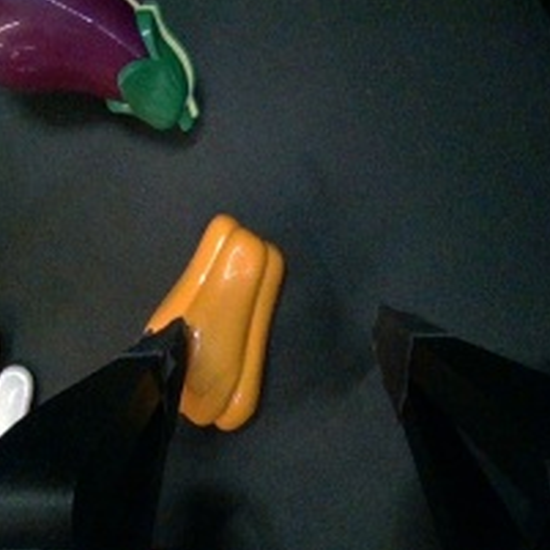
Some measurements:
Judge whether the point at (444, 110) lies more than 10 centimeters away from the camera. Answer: yes
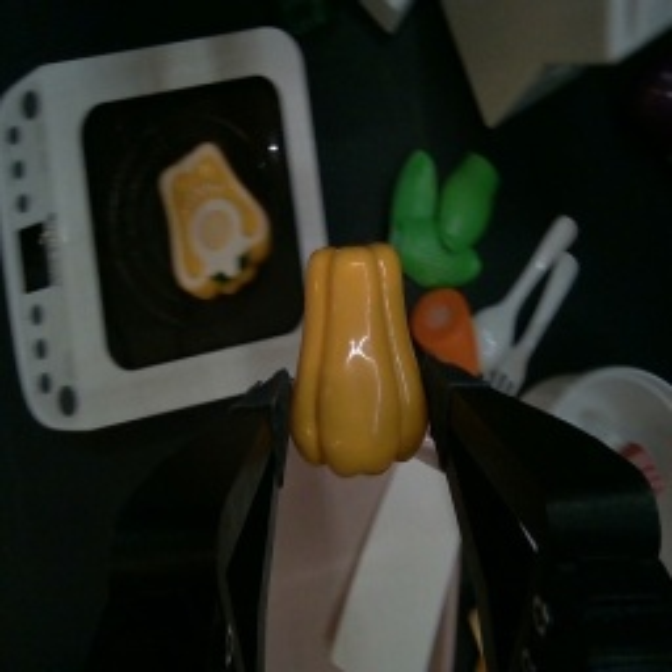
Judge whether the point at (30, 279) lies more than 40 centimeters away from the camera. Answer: no
